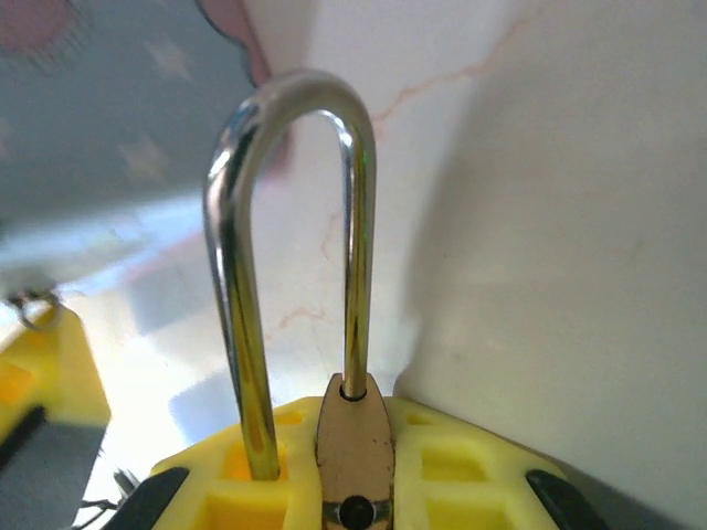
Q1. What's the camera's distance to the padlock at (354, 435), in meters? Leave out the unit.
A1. 0.07

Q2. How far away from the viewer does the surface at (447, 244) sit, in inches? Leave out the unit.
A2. 3

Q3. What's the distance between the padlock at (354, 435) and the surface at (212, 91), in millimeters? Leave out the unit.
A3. 78

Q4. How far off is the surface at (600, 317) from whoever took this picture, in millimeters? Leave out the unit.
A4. 54

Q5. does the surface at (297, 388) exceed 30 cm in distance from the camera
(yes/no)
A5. No

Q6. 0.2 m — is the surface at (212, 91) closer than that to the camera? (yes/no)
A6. Yes

